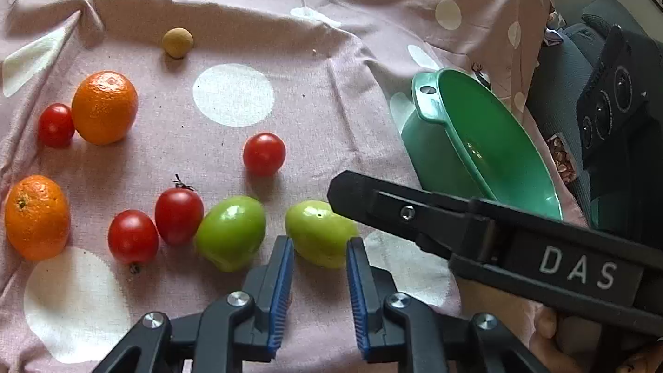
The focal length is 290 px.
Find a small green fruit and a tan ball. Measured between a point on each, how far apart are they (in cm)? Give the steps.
Small green fruit: pixel (229, 238), depth ≈ 12.7 cm
Tan ball: pixel (177, 40), depth ≈ 19.1 cm
Gap across the image ≈ 15.7 cm
Depth gap = 19.1 − 12.7 = 6.4 cm
Total distance = √(gap across the image² + depth gap²) = √(15.7² + 6.4²) = 17.0 cm
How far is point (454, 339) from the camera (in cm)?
6.3
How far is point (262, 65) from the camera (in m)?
0.240
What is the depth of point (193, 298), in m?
0.130
